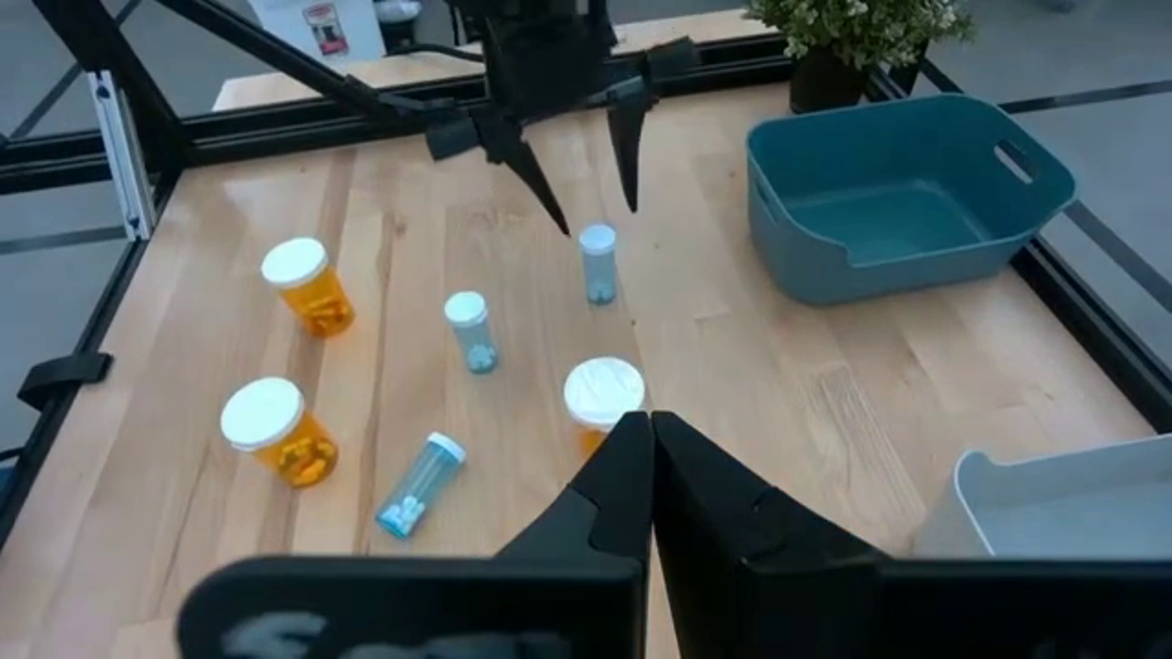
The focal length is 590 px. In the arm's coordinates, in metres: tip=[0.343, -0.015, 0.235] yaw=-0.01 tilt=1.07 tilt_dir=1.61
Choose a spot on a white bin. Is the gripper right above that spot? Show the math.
White bin: pixel (1075, 504)
Going straight down, the gripper lands: below the picture
Error right in the picture ≈ 0.245 m
Error up in the picture ≈ 0.086 m
Picture right, in the arm's axes = (cos(yaw), sin(yaw)) = (cos(-0.01), sin(-0.01)) = (1.000, -0.010)
Picture up, in the arm's axes = (-sin(yaw), cos(yaw)) = (0.010, 1.000)
Move = error right × picture right + error up × picture up = 0.245 × (1.000, -0.010) + 0.086 × (0.010, 1.000) = (0.246, 0.084) m
Target = tip + move = (0.343, -0.015) + (0.246, 0.084) = (0.589, 0.069) m
Length of the move = √(0.246² + 0.084²) = 0.260 m
Lined up (within 0.02 m)? 0.260 ≥ 0.02, so no
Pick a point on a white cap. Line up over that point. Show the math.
White cap: pixel (266, 405)
Going straight down, the gripper lands: below the picture
Error right in the picture ≈ -0.212 m
Error up in the picture ≈ 0.132 m
Picture right, in the arm's axes = (cos(yaw), sin(yaw)) = (cos(-0.01), sin(-0.01)) = (1.000, -0.010)
Picture up, in the arm's axes = (-sin(yaw), cos(yaw)) = (0.010, 1.000)
Move = error right × picture right + error up × picture up = -0.212 × (1.000, -0.010) + 0.132 × (0.010, 1.000) = (-0.211, 0.134) m
Target = tip + move = (0.343, -0.015) + (-0.211, 0.134) = (0.132, 0.119) m
Length of the move = √((-0.211)² + 0.134²) = 0.250 m
Lined up before moving (within 0.02 m)? 0.250 ≥ 0.02, so no
